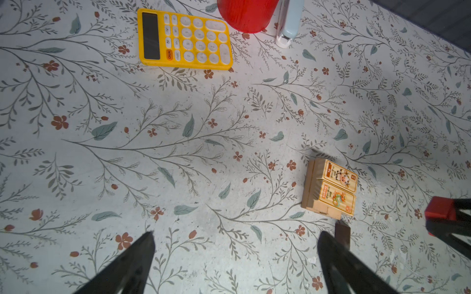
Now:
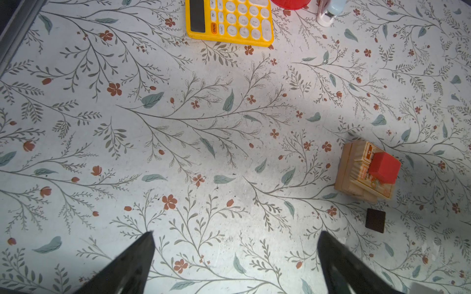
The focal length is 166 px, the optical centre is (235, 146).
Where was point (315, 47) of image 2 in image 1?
[275, 68]
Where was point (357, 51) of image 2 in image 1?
[315, 69]
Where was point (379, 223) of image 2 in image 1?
[346, 238]
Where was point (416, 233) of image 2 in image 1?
[384, 243]
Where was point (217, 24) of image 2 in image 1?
[173, 50]
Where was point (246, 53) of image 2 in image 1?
[206, 77]
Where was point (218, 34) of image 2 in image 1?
[174, 60]
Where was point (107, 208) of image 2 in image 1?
[49, 257]
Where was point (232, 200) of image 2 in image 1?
[194, 231]
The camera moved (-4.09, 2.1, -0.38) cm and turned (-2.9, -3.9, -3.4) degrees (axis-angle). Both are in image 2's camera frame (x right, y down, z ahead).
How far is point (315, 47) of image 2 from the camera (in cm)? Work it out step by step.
In image 1: (275, 68)
Lens distortion: small, but non-square pixels can throw off triangulation
Depth by eye ≈ 29.7 cm
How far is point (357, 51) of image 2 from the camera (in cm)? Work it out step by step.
In image 1: (315, 69)
Lens distortion: small, but non-square pixels can throw off triangulation
Depth by eye ≈ 31.2 cm
